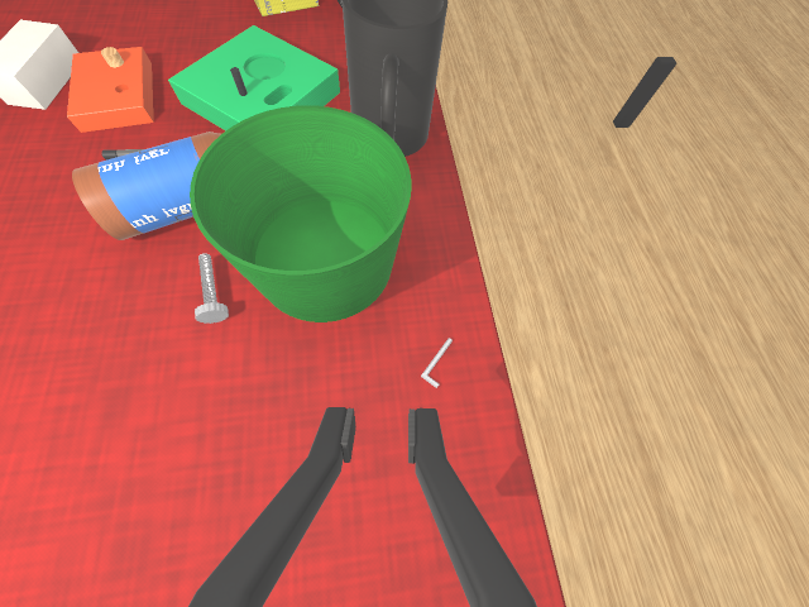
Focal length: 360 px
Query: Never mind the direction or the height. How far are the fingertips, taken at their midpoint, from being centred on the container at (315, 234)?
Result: 131 millimetres
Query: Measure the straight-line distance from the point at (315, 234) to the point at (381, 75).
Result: 119 millimetres
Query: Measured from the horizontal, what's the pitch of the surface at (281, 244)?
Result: 0 deg
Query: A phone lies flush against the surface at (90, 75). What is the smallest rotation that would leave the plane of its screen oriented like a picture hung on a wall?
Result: 90 deg
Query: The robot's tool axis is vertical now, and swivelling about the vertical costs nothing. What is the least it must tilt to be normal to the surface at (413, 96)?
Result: 90 deg
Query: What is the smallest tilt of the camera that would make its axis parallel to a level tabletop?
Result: 66 deg
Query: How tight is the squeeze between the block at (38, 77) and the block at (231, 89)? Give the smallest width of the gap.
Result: 107 millimetres
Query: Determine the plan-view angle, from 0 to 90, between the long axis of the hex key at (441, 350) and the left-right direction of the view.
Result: 53 deg
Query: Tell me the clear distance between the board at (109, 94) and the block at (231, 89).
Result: 24 millimetres
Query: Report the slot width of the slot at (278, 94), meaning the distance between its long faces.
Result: 13 millimetres
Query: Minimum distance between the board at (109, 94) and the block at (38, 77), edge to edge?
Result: 8 millimetres
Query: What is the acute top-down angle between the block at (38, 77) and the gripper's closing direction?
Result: 85 deg
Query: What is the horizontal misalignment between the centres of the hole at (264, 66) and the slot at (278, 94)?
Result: 40 millimetres
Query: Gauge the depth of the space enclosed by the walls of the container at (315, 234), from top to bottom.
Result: 75 millimetres
